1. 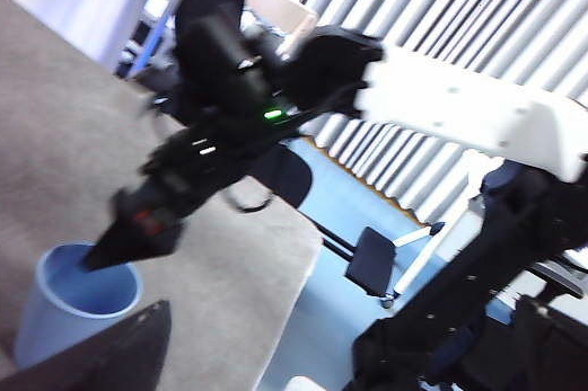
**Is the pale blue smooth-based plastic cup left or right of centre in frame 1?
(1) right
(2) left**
(2)

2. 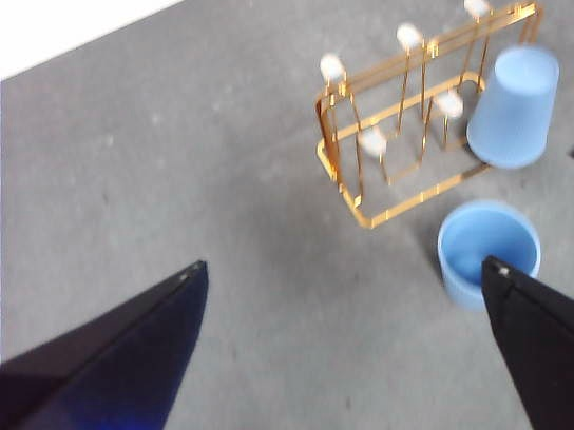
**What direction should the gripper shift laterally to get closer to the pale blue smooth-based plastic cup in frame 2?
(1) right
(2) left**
(1)

